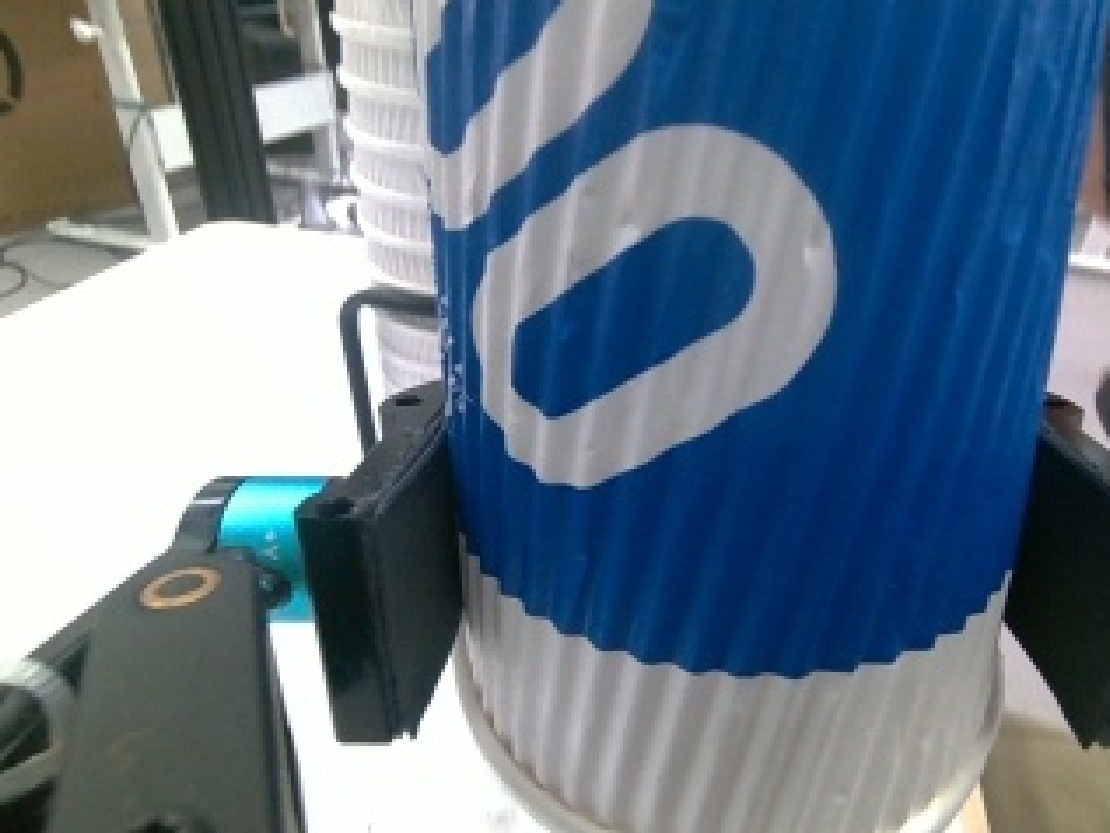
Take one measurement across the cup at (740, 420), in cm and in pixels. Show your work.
Physical span ≈ 5.7 cm
Opposite edges: (449, 420), (1034, 420)
Span in the image = 1034 - 449 = 585 px
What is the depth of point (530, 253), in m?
0.063
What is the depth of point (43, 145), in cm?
205.7
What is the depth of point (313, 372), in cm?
44.6
